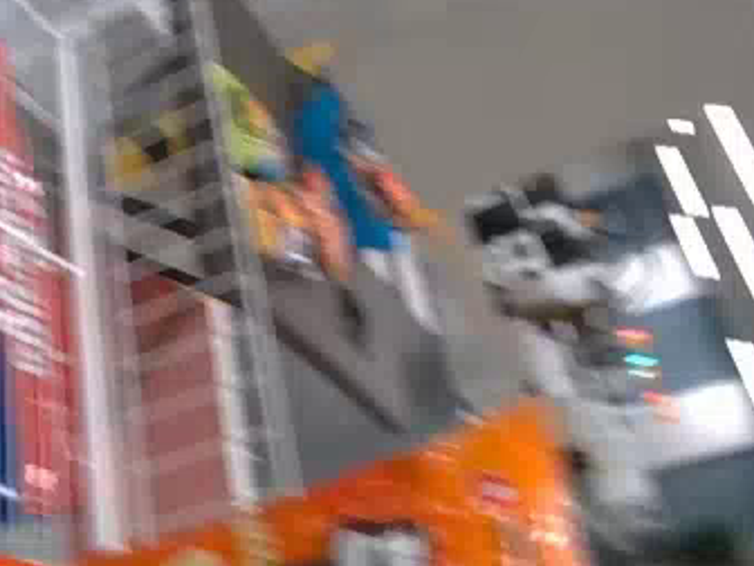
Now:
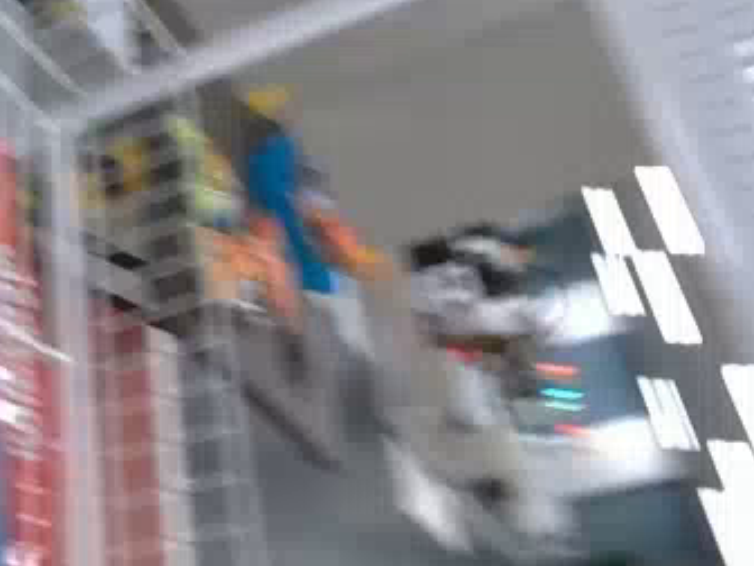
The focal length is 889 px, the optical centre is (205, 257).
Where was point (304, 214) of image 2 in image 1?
[355, 169]
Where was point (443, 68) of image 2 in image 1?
[495, 10]
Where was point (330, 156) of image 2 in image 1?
[382, 112]
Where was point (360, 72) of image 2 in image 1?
[407, 21]
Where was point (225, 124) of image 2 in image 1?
[268, 79]
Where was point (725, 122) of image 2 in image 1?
out of view
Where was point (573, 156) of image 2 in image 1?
[640, 96]
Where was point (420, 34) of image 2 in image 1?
out of view
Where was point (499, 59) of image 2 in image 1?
out of view
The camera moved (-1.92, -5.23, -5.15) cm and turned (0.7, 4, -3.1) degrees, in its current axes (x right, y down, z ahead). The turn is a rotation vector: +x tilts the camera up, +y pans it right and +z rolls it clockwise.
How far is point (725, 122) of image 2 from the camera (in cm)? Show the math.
In image 1: out of view, so can't triangulate
Depth ≈ 41.9 cm
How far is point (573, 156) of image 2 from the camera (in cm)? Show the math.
In image 1: (640, 96)
Lens distortion: small
Corrected for the turn = (640, 96) rotated by (-0.7, -4, 3.1) degrees = (572, 133)
Shift in y = 133 − 156 = -23 px
Pixels from centre = 133 − 257 = -124 px
Depth = (focal length × move down − pixels from centre × move ahead) / shift = (889 × (-5.23) − (-124) × (-5.15)) / (-23) = (-4649.47 − 638.6) / (-23) = -5288.07 / (-23) = 229.9 cm
